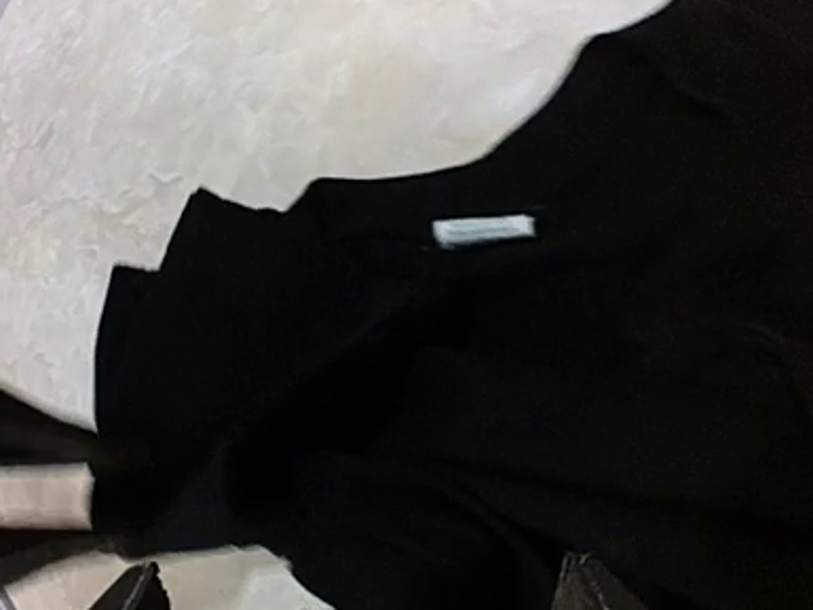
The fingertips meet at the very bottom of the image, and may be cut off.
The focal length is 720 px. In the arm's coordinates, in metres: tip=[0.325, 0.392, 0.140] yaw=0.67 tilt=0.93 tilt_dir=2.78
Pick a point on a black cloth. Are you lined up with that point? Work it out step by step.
Black cloth: pixel (738, 383)
Going straight down, the gripper lands at: (586, 527)
Gap right in the picture ≈ 0.044 m
Gap up in the picture ≈ 0.034 m
Picture right, in the arm's axes = (cos(yaw), sin(yaw)) = (cos(0.67), sin(0.67)) = (0.784, 0.621)
Picture up, in the arm's axes = (-sin(yaw), cos(yaw)) = (-0.621, 0.784)
Move = gap right × picture right + gap up × picture up = 0.044 × (0.784, 0.621) + 0.034 × (-0.621, 0.784) = (0.013, 0.054) m
New position = tip + move = (0.325, 0.392) + (0.013, 0.054) = (0.338, 0.446) m
Distance to move = √(0.013² + 0.054²) = 0.056 m
Lined up (within 0.02 m)? 0.056 ≥ 0.02, so no
